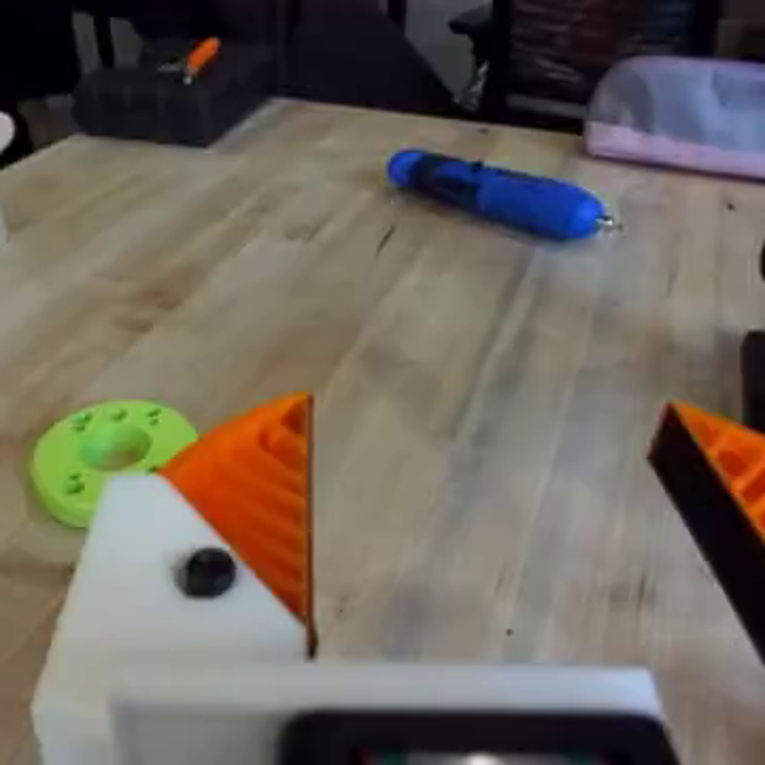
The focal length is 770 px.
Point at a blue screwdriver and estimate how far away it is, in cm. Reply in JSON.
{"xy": [498, 192], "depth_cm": 66.9}
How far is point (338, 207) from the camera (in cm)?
71.7
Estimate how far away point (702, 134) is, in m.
0.754
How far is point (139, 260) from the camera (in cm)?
63.3
